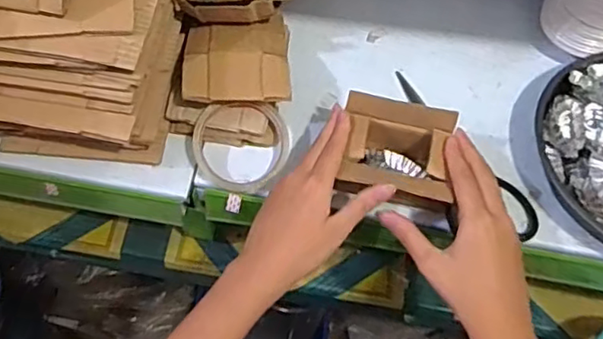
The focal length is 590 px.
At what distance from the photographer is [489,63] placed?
2.112 feet

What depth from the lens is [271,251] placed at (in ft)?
1.566

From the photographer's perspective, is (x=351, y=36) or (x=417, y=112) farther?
(x=351, y=36)

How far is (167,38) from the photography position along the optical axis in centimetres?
55.2

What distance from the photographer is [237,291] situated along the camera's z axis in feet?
1.550

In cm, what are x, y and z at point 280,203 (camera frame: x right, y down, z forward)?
(-1.9, 2.7, 48.9)

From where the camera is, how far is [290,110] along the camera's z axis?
60.2 cm

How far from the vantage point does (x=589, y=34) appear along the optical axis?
625 millimetres

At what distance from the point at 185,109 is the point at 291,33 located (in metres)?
0.155

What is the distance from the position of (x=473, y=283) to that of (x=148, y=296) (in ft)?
1.980

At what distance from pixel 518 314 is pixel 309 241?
0.522 ft

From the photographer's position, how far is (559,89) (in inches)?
23.46

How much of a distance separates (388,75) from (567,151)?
17.7 centimetres

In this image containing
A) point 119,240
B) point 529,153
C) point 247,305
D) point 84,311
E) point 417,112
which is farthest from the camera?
point 84,311

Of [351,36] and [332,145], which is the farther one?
[351,36]

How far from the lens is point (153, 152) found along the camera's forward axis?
1.854 ft

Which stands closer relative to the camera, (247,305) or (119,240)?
(247,305)

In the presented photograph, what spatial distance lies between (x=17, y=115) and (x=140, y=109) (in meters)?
0.109

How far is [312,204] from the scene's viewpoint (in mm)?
477

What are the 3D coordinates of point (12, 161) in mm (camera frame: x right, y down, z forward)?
(-293, -7, 569)

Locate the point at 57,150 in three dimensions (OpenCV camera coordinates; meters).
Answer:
(-0.240, -0.019, 0.556)

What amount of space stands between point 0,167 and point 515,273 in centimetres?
48.0

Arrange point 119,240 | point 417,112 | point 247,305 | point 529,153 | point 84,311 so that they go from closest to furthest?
point 247,305
point 417,112
point 529,153
point 119,240
point 84,311
